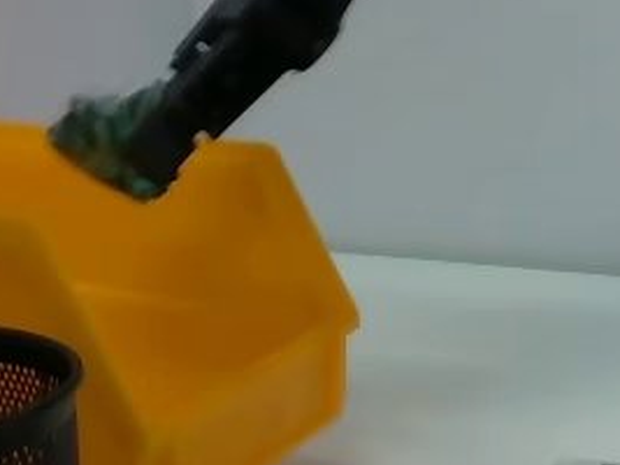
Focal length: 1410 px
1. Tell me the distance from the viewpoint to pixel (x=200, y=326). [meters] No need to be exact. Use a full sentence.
Seen from the camera, pixel (x=200, y=326) lies at a depth of 0.51 m.
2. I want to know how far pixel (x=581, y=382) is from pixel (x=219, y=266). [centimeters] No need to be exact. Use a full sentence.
Pixel (x=219, y=266) lies at a distance from pixel (x=581, y=382) of about 19 cm.
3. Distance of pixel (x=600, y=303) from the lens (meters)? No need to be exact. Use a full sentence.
Relative to the camera, pixel (x=600, y=303) sits at a depth of 0.74 m.
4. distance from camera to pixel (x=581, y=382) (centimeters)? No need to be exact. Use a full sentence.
Pixel (x=581, y=382) is at a depth of 62 cm.
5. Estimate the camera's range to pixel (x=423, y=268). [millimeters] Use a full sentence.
From where the picture was taken, pixel (x=423, y=268) is about 814 mm away.
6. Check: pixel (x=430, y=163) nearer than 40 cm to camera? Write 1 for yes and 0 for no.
0
